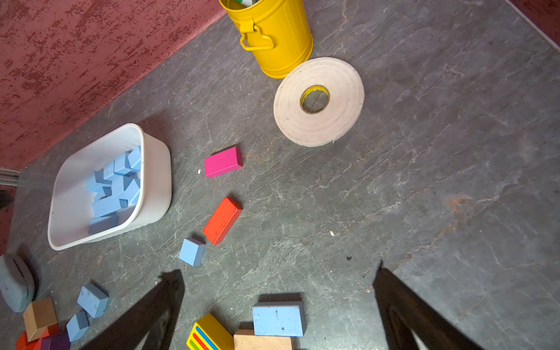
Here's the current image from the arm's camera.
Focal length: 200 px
> As pictured, is the lone blue cube near column 192, row 251 to the right or the left of the gripper fingers?
left
> Of the red brick near column 222, row 220 and the blue brick near column 278, row 318, which would the gripper's fingertips have to travel a shorter distance to reach?
the blue brick
> in the photo, does the blue brick near column 278, row 318 have to go down or up to get to the lone blue cube near column 192, row 251?
up
